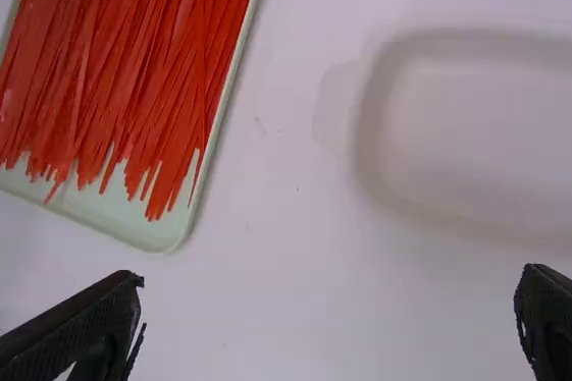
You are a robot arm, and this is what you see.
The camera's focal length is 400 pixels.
Which is nearer the gripper: the empty dish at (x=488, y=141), or the tray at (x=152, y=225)? Answer in a sentence. -> Pretty sure it's the empty dish.
